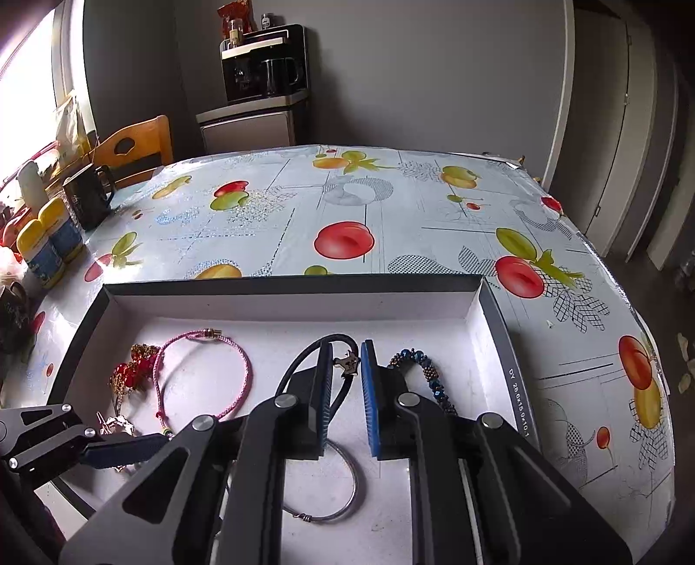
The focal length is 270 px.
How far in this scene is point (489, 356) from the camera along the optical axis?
5.28 inches

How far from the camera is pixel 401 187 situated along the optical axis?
1.049ft

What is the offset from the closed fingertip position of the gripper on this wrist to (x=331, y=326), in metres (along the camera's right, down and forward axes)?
(-0.009, -0.010, 0.044)

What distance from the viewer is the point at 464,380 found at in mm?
142

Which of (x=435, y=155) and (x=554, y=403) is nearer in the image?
(x=554, y=403)

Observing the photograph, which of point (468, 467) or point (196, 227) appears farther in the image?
point (196, 227)

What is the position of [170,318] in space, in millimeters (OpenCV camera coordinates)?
(-138, 26, 179)

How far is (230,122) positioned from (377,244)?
0.920 m

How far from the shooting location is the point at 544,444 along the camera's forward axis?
105 millimetres

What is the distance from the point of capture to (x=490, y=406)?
0.410 feet

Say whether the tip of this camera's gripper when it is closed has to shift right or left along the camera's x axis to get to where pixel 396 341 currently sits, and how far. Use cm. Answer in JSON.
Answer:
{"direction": "right", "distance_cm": 3.2}

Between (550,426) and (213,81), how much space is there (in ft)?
5.142

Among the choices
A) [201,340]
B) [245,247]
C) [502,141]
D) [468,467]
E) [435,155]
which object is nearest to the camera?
[468,467]

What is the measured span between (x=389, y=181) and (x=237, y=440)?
33.5cm

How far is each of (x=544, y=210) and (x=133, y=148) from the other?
36.97 inches

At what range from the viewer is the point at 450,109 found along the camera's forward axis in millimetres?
978

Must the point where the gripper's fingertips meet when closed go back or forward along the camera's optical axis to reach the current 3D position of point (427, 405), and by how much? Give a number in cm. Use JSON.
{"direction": "back", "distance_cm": 5.3}

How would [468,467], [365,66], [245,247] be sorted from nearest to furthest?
[468,467] → [245,247] → [365,66]

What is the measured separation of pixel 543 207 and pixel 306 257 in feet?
1.117

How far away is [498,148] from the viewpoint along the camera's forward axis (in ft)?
3.491

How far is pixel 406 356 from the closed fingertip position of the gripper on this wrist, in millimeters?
41

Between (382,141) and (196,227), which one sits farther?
(382,141)

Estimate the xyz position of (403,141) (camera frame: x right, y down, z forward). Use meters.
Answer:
(0.283, -0.691, 1.134)

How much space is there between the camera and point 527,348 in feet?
0.503

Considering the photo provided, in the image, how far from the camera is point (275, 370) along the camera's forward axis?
0.152 metres

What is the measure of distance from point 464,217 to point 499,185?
5.77 inches

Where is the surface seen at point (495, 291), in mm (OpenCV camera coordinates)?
(122, 5, 192)
